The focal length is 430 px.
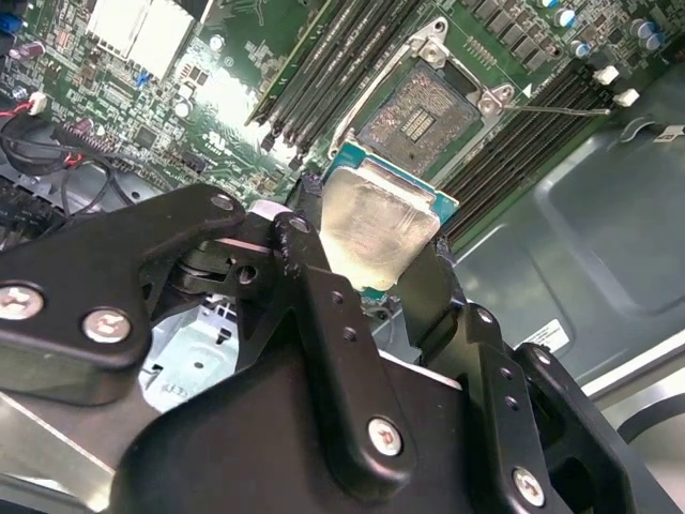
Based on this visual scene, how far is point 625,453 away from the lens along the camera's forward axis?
0.089 meters

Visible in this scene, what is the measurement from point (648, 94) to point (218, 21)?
249 mm

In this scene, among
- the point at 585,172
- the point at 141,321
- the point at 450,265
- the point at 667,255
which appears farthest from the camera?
the point at 585,172

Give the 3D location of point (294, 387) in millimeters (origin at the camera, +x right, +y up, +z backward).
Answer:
(-8, -22, -71)

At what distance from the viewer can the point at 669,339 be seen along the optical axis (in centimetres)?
16.1

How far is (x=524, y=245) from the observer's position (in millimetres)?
266

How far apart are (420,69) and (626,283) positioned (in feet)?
0.510

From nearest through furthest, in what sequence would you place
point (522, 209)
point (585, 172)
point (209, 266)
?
1. point (209, 266)
2. point (585, 172)
3. point (522, 209)

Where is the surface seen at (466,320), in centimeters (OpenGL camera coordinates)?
(3.4, -1.8, -11.5)

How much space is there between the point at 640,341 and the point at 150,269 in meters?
0.186

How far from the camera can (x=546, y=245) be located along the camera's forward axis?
25.1cm

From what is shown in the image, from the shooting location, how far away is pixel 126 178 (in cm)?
30.0

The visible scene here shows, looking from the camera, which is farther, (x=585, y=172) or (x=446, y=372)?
(x=585, y=172)

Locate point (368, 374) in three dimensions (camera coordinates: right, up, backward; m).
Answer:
(0.005, -0.020, -0.072)

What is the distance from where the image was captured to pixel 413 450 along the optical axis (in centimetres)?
6.3

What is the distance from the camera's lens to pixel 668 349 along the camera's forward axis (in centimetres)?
16.2

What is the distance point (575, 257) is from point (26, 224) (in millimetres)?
300

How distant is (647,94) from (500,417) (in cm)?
25.6

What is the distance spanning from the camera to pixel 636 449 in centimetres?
30.7

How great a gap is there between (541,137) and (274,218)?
0.711 feet

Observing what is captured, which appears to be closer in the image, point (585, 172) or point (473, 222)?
point (585, 172)

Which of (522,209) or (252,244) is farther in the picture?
(522,209)

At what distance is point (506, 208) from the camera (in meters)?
0.295
